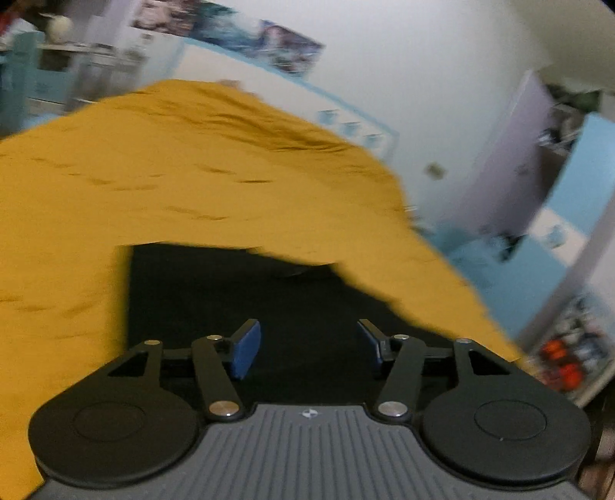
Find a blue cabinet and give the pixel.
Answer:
(576,200)

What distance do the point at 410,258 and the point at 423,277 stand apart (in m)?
0.107

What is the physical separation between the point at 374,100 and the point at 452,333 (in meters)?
1.818

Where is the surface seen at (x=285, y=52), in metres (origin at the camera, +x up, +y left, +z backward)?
(1.402, 0.147, -1.616)

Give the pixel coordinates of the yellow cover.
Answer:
(173, 161)

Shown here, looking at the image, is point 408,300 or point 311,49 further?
point 311,49

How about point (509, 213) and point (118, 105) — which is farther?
point (509, 213)

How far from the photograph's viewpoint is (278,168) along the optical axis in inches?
43.93

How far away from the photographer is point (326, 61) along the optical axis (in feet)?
5.495

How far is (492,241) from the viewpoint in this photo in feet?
6.746

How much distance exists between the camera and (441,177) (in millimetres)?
2211

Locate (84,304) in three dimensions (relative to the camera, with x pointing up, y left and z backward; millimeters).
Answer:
(-51, 241, -241)

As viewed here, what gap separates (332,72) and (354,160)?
0.695 m

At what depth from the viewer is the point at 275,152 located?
4.558 feet

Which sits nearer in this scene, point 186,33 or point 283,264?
point 283,264

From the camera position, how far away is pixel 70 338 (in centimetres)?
20.2

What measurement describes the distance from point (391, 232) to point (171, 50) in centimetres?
188.1

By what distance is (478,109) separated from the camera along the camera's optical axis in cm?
188.6

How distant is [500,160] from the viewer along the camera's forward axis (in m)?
1.711
